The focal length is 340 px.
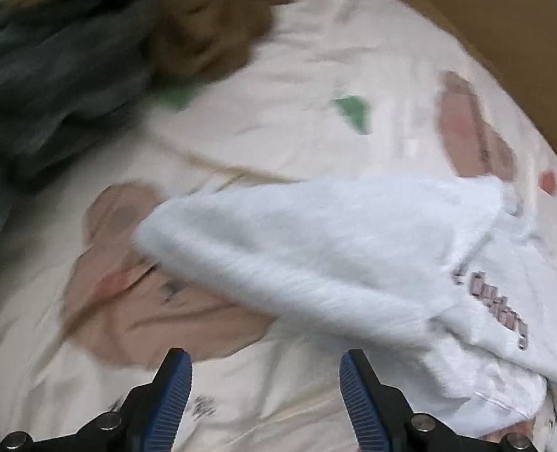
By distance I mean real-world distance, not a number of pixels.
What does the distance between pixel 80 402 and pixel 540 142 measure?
81.7cm

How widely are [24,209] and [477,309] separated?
1.653ft

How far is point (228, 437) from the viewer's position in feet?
0.846

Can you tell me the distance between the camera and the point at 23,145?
18.0 cm

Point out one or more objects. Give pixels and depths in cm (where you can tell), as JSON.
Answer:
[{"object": "smooth cream bed cover", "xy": [308, 134], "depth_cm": 34.3}, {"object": "white sweatshirt", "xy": [375, 259]}]

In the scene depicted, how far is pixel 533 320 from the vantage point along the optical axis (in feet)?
1.320

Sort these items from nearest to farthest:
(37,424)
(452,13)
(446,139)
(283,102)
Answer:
(37,424), (283,102), (446,139), (452,13)

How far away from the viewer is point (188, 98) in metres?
0.307

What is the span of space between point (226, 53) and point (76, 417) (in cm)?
36.8

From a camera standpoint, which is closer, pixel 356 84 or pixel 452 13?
pixel 356 84

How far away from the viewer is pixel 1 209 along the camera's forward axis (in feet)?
0.615

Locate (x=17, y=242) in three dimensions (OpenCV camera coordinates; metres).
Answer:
(-0.234, 0.006, 0.239)

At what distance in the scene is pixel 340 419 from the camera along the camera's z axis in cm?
29.6

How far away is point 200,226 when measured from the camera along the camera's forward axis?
0.248 m

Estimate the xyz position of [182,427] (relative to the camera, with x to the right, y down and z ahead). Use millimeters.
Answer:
(-84, 174, 248)

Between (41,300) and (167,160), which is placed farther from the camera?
(167,160)

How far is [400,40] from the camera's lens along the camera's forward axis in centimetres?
42.9

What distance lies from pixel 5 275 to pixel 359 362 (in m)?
0.299
